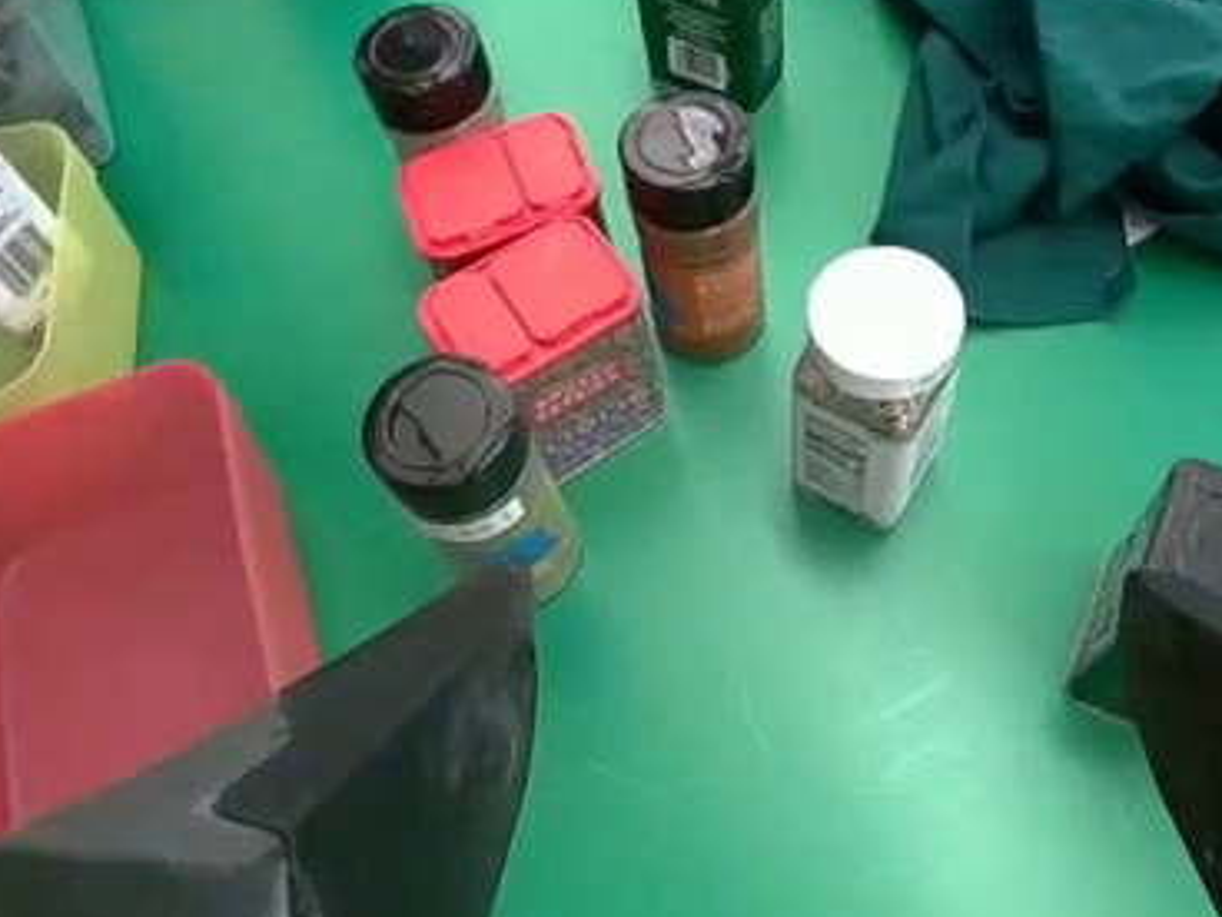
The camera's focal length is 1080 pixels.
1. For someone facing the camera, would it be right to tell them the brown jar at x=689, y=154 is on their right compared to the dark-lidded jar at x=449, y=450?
no
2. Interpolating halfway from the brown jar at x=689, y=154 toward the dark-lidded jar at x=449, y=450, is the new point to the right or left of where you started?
left
